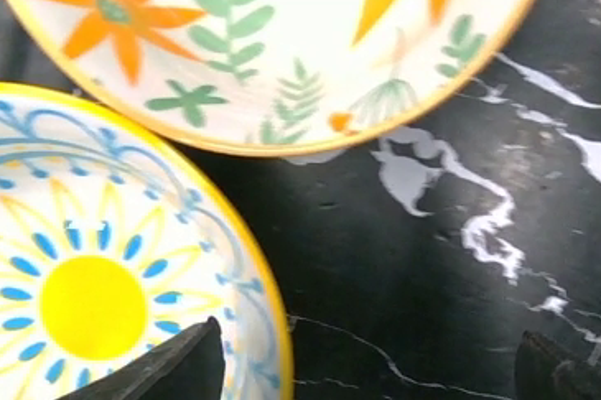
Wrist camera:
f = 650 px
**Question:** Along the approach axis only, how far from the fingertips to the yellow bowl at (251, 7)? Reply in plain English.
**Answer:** Depth-wise, along the approach, the yellow bowl at (251, 7) lies in front of the fingers by 7.9 centimeters.

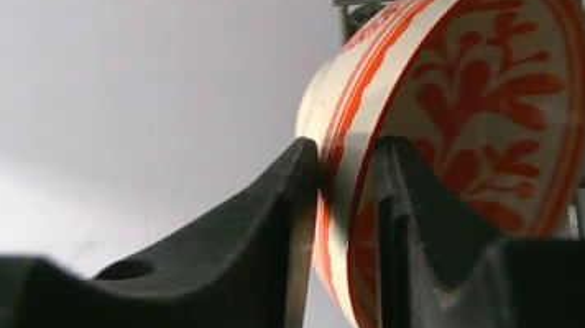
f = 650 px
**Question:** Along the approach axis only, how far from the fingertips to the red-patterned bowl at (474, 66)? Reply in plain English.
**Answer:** Depth-wise, along the approach, the red-patterned bowl at (474, 66) lies in front of the fingers by 3.3 centimeters.

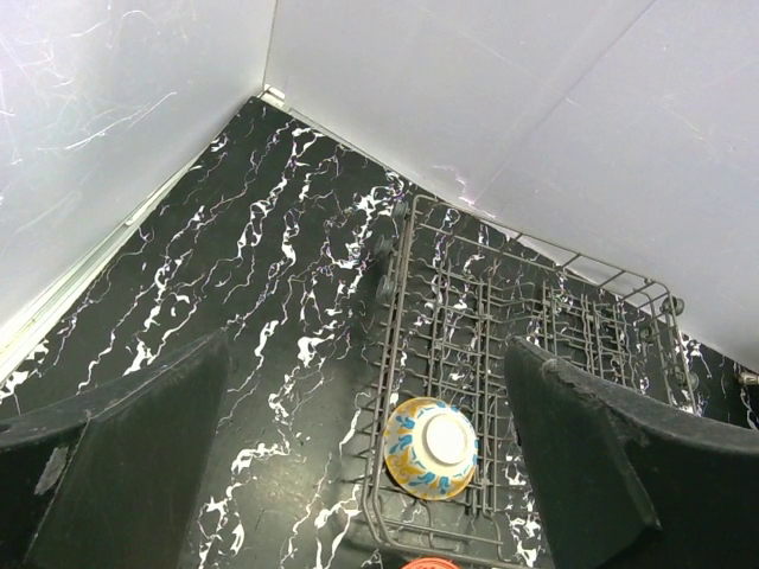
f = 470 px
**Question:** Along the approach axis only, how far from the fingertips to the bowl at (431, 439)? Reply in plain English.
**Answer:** Depth-wise, along the approach, the bowl at (431, 439) lies in front of the fingers by 12.1 centimeters.

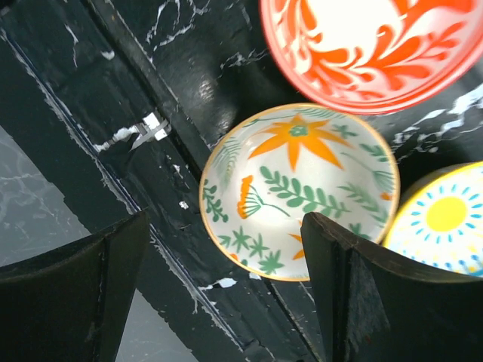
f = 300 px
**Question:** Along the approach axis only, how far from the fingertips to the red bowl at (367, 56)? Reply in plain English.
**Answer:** Depth-wise, along the approach, the red bowl at (367, 56) lies in front of the fingers by 9.1 centimeters.

